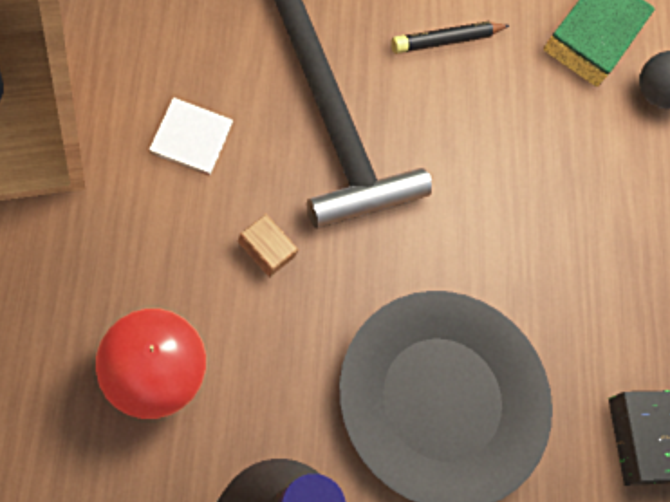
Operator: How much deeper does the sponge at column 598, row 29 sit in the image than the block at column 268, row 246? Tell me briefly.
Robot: My estimate is 14.0 centimeters.
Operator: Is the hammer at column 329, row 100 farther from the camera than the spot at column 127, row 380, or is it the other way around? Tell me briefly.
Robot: The hammer at column 329, row 100.
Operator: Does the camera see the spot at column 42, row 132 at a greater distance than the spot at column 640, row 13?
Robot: No
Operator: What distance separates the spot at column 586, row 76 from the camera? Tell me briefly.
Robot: I'd estimate 90.9 centimeters.
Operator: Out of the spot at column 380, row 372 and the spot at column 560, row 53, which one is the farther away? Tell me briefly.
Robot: The more distant is the spot at column 560, row 53.
